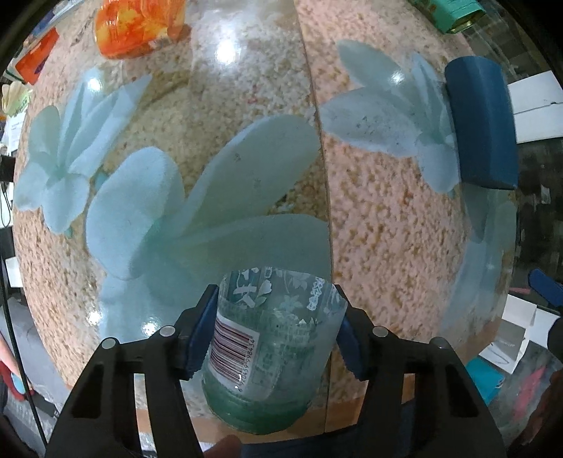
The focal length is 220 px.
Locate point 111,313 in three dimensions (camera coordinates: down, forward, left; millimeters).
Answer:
(60, 120, 125)

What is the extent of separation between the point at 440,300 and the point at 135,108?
0.295 m

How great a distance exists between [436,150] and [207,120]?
7.07 inches

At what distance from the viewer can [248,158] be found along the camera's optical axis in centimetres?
12.2

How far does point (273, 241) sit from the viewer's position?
0.421 ft

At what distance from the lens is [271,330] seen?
3.11 inches

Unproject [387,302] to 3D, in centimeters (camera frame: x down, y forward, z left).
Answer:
(5.1, 14.3, -8.3)

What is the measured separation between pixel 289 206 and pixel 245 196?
0.027 meters

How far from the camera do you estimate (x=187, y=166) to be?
0.118 metres

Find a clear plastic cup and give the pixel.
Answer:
(271, 349)

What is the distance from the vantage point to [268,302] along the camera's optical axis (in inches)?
3.40

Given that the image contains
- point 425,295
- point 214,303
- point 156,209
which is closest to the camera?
point 214,303

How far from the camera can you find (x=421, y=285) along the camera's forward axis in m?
0.146

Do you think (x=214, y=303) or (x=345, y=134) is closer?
(x=214, y=303)

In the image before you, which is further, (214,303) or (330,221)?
(330,221)

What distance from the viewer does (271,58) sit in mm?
115

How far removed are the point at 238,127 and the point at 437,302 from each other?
215 mm

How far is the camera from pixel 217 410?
7.5 centimetres
